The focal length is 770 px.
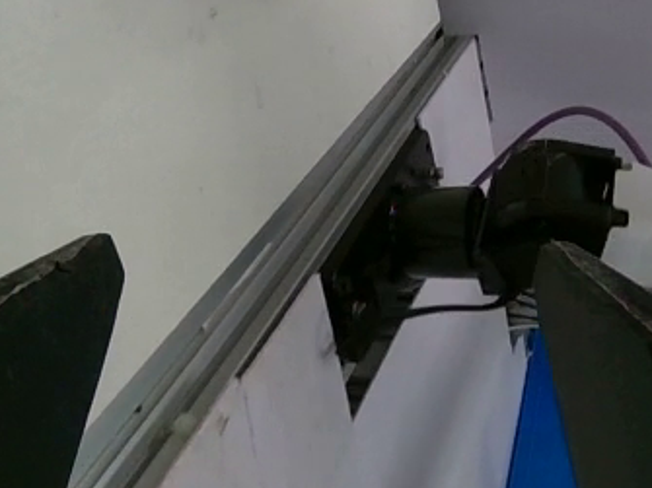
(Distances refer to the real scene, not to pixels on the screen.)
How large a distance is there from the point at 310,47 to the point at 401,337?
0.771 ft

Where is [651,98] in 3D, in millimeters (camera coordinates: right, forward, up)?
(305, 696, 137)

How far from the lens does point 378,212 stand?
1.652 feet

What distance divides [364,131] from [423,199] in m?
0.06

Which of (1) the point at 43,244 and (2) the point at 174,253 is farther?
(2) the point at 174,253

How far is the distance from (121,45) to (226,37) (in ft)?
0.24

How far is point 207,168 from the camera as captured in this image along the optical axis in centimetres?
34.5

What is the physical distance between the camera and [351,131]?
48.8 centimetres

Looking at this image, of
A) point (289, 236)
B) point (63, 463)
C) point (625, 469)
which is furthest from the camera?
point (289, 236)

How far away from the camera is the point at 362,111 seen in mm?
504

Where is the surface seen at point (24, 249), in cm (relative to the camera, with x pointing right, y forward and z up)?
(-9.9, 25.4, -0.2)

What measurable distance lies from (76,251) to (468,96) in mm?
615

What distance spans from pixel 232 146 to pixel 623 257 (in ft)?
0.76

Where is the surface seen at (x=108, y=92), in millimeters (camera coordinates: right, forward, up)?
(-82, 287, 58)

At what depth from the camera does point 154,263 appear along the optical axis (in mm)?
314

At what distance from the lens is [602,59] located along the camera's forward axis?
69.1 cm

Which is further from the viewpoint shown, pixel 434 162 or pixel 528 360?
pixel 528 360

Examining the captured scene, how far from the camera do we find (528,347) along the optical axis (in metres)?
0.95

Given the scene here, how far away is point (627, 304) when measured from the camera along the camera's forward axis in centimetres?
10.6

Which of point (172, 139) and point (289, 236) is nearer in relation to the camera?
point (172, 139)

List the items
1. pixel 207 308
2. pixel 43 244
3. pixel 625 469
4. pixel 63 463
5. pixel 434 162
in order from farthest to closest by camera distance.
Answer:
pixel 434 162
pixel 207 308
pixel 43 244
pixel 63 463
pixel 625 469

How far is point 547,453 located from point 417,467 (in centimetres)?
32.5

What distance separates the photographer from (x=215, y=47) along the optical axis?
0.35 meters
